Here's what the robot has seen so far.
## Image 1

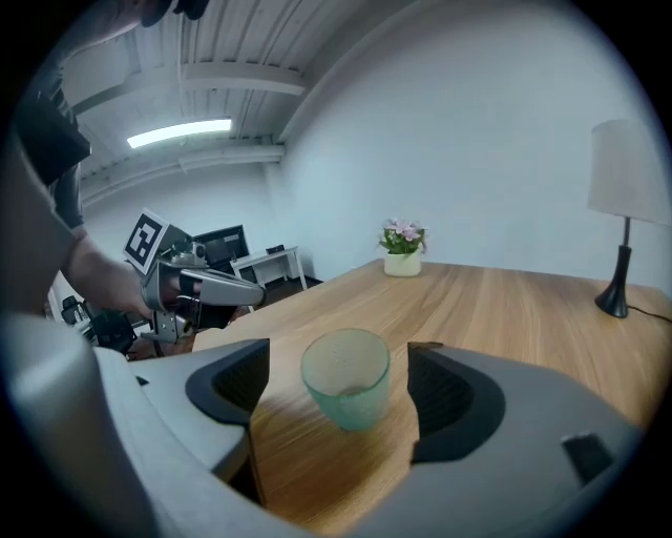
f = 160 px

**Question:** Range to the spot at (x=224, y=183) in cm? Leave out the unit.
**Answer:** 211.7

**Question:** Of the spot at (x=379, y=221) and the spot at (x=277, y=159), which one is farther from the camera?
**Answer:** spot at (x=277, y=159)

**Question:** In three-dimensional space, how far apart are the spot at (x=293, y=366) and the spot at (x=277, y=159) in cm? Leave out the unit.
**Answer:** 278.6

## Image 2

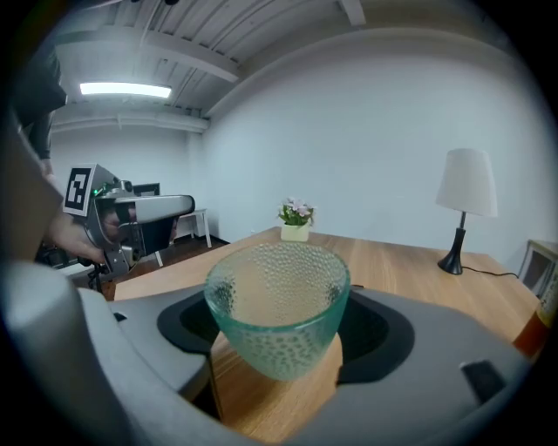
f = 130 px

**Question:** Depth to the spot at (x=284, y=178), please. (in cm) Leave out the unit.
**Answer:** 120.1

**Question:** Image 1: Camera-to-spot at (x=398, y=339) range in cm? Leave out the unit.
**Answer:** 22.4

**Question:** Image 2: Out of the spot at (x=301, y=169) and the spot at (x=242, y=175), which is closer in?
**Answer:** spot at (x=301, y=169)

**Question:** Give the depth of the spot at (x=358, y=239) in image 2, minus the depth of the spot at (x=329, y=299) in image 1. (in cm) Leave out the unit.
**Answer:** 6.9

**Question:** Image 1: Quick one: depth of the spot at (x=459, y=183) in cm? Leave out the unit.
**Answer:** 67.2

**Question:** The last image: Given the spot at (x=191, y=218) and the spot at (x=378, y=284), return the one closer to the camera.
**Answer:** spot at (x=378, y=284)

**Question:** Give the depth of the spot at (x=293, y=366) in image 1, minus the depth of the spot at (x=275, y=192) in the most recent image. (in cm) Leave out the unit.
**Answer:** -107.8

